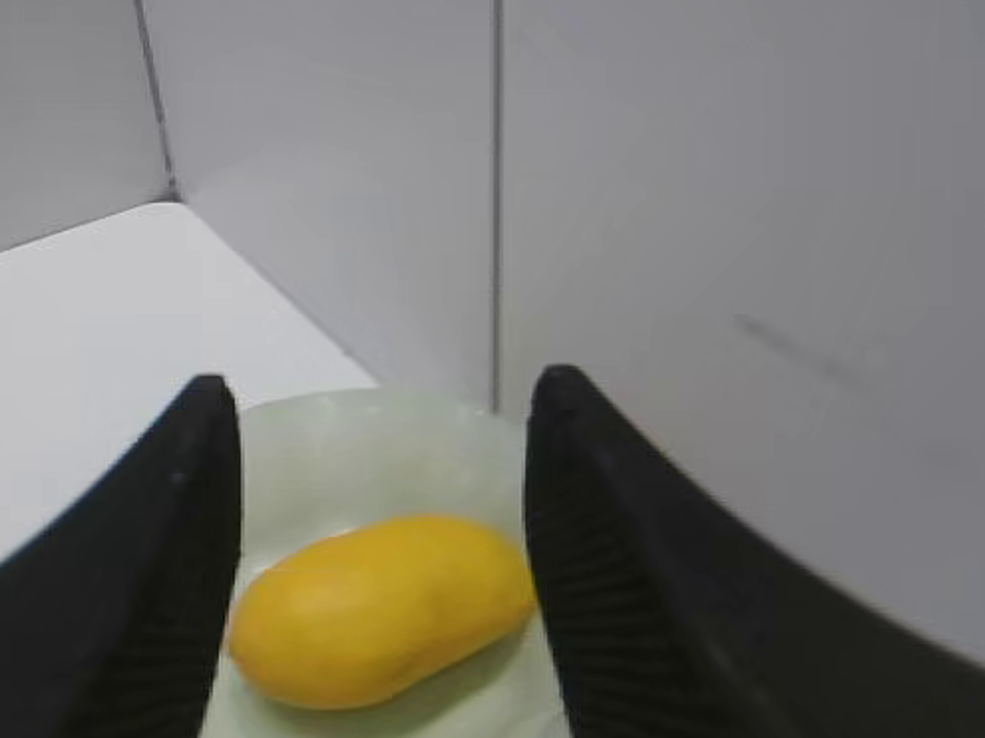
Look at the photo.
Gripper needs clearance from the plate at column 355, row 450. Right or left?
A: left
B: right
B
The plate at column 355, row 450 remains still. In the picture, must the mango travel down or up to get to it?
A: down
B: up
B
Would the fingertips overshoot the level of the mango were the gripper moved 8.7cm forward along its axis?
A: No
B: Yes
A
